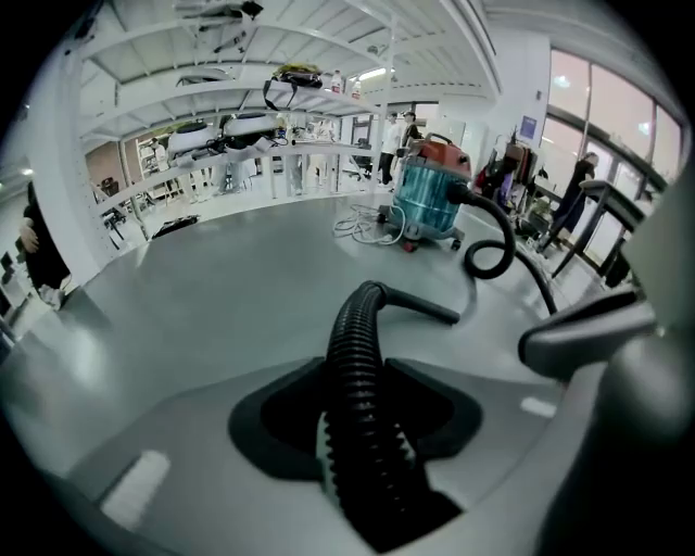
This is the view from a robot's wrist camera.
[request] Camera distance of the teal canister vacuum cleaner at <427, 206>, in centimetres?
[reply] Approximately 58.8 cm.
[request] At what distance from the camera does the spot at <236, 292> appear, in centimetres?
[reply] Approximately 38.8 cm.
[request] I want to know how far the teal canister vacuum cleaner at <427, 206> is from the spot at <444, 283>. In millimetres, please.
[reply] Approximately 313 mm.
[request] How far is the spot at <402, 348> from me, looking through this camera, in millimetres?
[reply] Approximately 324 mm.
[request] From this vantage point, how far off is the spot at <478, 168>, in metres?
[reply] Approximately 2.537 m.
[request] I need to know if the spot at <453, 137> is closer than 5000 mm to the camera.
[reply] Yep.
